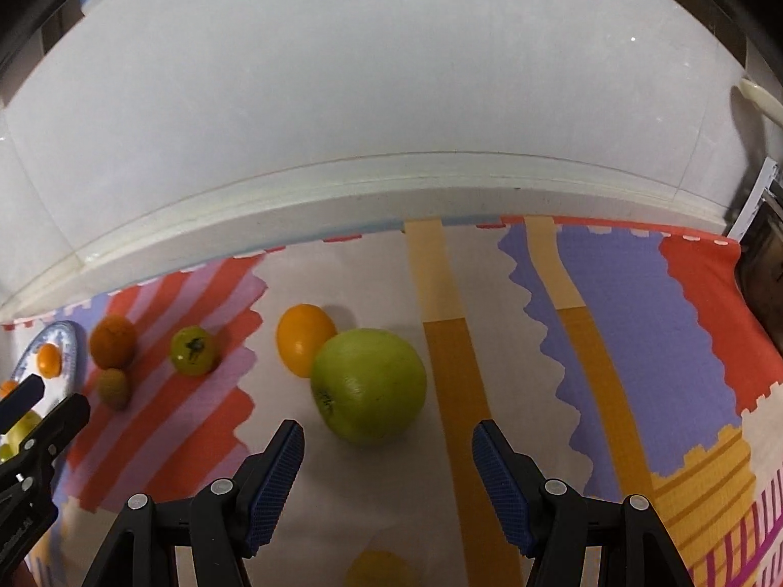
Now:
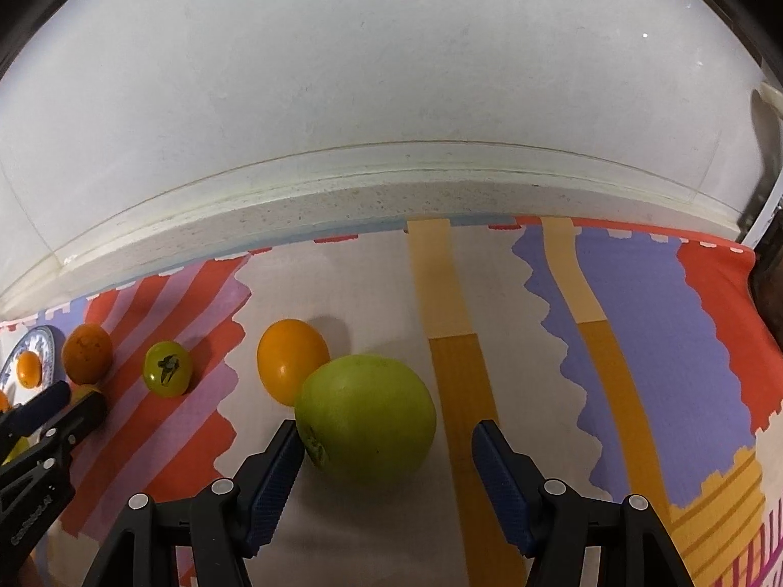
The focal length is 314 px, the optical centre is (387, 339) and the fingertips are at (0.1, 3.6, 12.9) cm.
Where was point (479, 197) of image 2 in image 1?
[468, 200]
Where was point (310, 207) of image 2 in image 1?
[319, 211]
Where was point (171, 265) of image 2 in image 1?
[193, 262]
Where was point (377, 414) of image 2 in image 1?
[379, 370]
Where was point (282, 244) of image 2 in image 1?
[294, 243]
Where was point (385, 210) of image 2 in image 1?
[386, 213]
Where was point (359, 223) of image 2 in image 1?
[363, 225]
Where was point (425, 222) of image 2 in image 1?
[420, 223]
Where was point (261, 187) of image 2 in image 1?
[275, 193]
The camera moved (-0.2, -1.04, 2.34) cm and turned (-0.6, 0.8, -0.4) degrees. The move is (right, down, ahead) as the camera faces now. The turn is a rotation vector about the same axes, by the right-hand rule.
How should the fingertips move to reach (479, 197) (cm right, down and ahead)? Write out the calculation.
Same point in image 1: (468, 200)
Lens distortion: too large to triangulate
Depth ≈ 16.0 cm
Right of the camera ≈ 5.2 cm
Down from the camera ≈ -8.1 cm
Offset = (right, down, depth) − fingertips = (5.2, -8.1, 16.0) − (0.1, 3.6, 12.9) = (5.1, -11.7, 3.1) cm
Between the fingers? no
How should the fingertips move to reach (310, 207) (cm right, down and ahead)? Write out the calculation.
Same point in image 1: (319, 211)
Lens distortion: small
Without the rotation = (319, 211) rotated by (0.6, -0.8, 0.4) degrees = (315, 206)
Shift in x = 315 − 310 = 5 px, too small to triangulate
Depth ≈ 15.8 cm
Right of the camera ≈ -4.2 cm
Down from the camera ≈ -7.2 cm
Offset = (right, down, depth) − fingertips = (-4.2, -7.2, 15.8) − (0.1, 3.6, 12.9) = (-4.3, -10.8, 2.9) cm
Between the fingers? no
